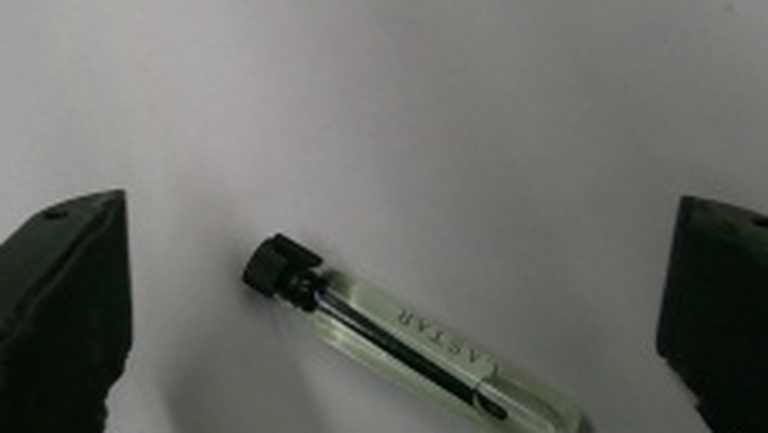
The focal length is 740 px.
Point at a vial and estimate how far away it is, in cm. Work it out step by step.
Position in the image: (438, 363)
Edge pixels: (394, 380), (431, 319)
Apparent size = sqrt((431 - 394)**2 + (380 - 319)**2) = 71 px
True size ~ 1.0 cm
Depth = focal length * true size / apparent size = 740 * 1.0 / 71 = 10.4 cm
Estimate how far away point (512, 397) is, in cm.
10.5
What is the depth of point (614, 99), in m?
0.124
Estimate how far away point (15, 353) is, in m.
0.061
